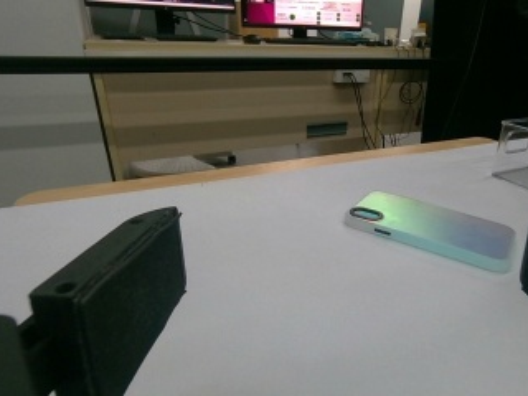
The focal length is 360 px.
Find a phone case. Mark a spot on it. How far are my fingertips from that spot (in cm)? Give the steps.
Where the fingertips would meet: at (346, 218), depth ≈ 11.2 cm
Phone case: at (467, 238), depth ≈ 30.6 cm
Forward = object depth − fingertip depth = 30.6 − 11.2 = 19.4 cm
Right of the fingertips ≈ 12.3 cm
Down from the fingertips ≈ 2.9 cm
Distance = √(forward² + right² + down²) = √(19.4² + 12.3² + 2.9²) = 23.2 cm
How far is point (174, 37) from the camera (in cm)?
141.3
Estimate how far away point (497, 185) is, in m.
0.452
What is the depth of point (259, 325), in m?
0.219
